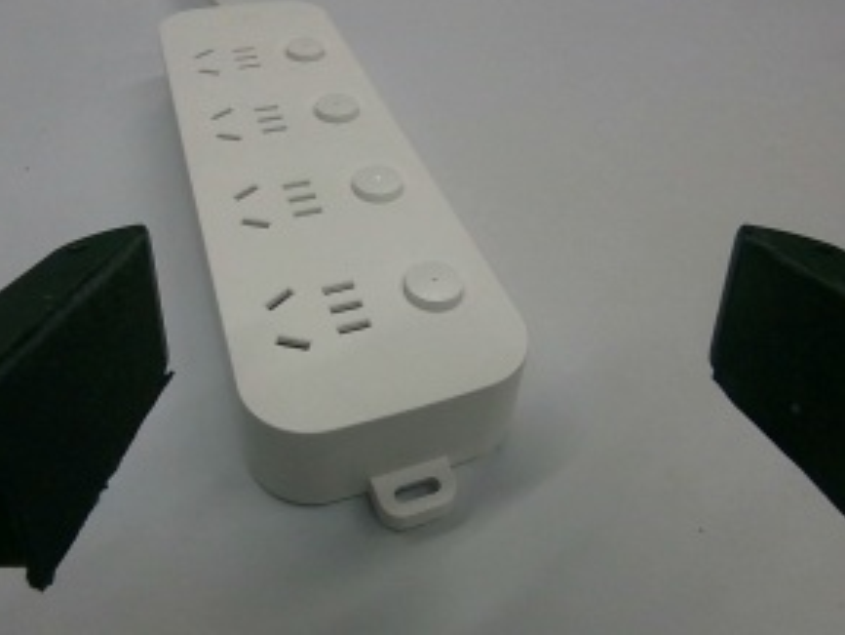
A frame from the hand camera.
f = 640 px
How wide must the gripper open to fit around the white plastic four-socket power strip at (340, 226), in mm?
68 mm
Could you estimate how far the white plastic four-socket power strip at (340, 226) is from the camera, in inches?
6.9 in
